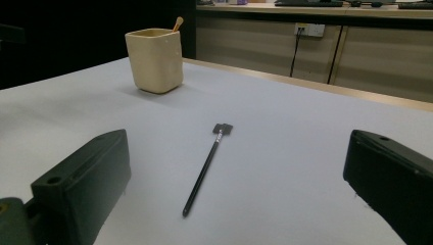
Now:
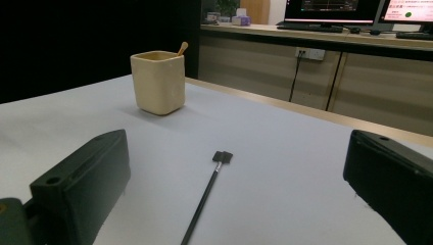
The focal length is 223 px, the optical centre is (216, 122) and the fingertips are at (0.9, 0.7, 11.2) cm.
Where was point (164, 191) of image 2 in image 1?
[166, 162]
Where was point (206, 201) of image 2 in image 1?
[207, 170]
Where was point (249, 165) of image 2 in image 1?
[250, 135]
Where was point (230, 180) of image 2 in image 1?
[230, 149]
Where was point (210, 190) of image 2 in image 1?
[211, 159]
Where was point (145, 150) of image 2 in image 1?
[145, 127]
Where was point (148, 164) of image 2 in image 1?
[149, 139]
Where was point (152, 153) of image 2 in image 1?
[152, 129]
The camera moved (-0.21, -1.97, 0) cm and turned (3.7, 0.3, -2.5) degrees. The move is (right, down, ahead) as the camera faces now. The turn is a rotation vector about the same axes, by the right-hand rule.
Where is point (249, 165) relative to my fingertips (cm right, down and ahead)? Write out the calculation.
Same point in image 1: (250, 135)
Lens distortion: small, but there's too little parallax to triangulate reliably
Depth ≈ 30.9 cm
Right of the camera ≈ 4.7 cm
Down from the camera ≈ 6.1 cm
From the fingertips = (right, down, depth) − fingertips = (4.7, 6.1, 30.9) − (0.9, 0.7, 11.2) = (3.8, 5.4, 19.7) cm
Is that point where the fingertips would close? no
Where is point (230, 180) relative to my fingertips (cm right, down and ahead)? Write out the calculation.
Same point in image 1: (230, 149)
Lens distortion: small
With the camera's turn undone = (230, 149) rotated by (-3.7, -0.3, 2.5) degrees = (227, 164)
Shift in y = 164 − 180 = -16 px
Pixels from centre = 164 − 122 = 42 px
Depth = (focal length × move down − pixels from centre × move ahead) / shift = (223 × (-1.97) − 42 × 0) / (-16) = (-439.31 − 0) / (-16) = -439.31 / (-16) = 27.5 cm
Right of the camera = (x − centre x) × depth / focal length = (230 − 216) × 27.5 / 223 = 1.7 cm
Down from the camera = (y − centre y) × depth / focal length = (180 − 122) × 27.5 / 223 = 7.2 cm
From the fingertips = (right, down, depth) − fingertips = (1.7, 7.2, 27.5) − (0.9, 0.7, 11.2) = (0.8, 6.5, 16.3) cm
Is that point where the fingertips would close? no
